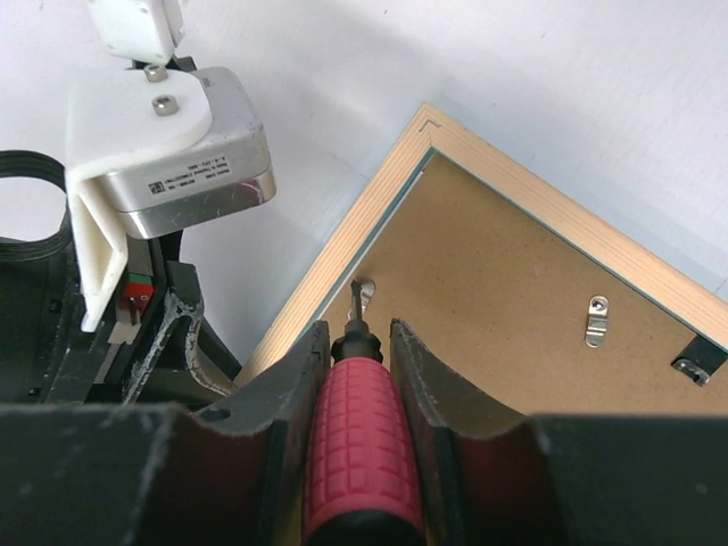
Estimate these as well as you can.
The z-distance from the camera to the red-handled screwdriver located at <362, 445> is 8.6 centimetres.
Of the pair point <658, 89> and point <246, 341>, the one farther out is point <246, 341>.
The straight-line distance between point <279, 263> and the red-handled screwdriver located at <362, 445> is 16.8 centimetres.
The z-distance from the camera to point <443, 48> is 21.4 centimetres.
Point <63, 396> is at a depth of 13.3 centimetres.
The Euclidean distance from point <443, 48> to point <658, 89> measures 9.7 centimetres.
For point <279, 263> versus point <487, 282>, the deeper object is point <279, 263>.
